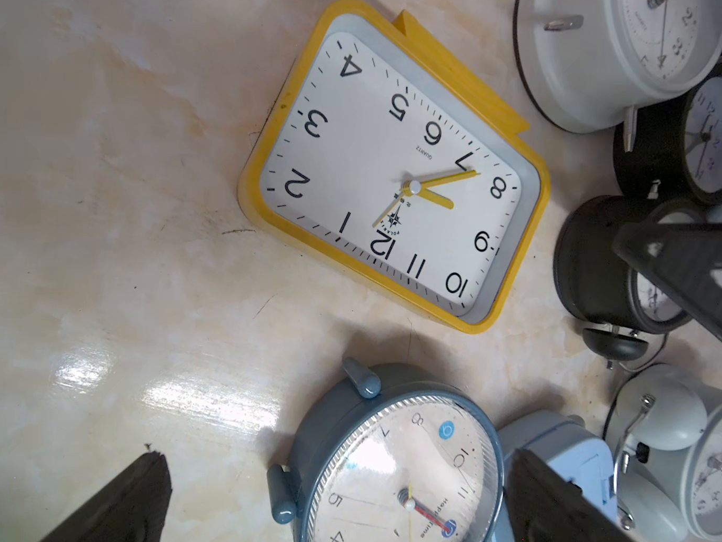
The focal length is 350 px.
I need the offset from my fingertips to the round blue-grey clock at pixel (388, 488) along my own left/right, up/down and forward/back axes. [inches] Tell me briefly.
1.2 inches to the right, 3.6 inches down and 2.2 inches forward, relative to the hand.
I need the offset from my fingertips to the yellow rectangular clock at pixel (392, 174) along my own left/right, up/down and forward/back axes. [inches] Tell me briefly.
1.3 inches to the right, 1.8 inches up and 5.2 inches forward, relative to the hand.
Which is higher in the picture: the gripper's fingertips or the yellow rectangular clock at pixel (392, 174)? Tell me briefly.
The yellow rectangular clock at pixel (392, 174) is higher in the picture.
